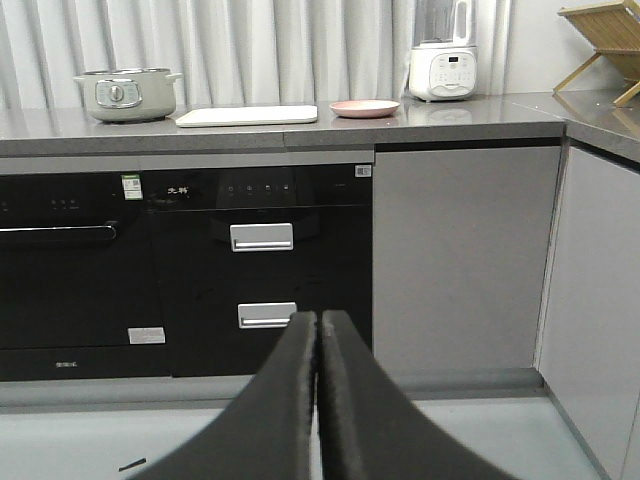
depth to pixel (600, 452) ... 111 cm.
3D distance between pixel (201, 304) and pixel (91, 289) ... 29 cm.
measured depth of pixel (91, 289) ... 135 cm.
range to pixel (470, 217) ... 129 cm.
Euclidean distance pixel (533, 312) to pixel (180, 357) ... 101 cm.
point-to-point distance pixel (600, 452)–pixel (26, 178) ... 149 cm.
